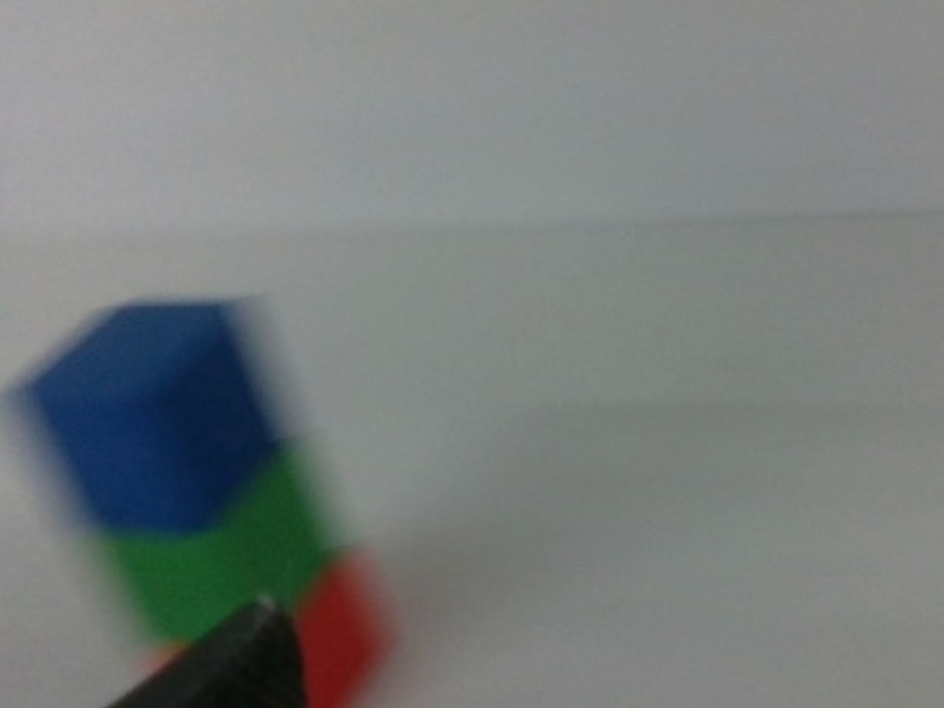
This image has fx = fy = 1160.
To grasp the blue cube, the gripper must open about 0.06 meters.
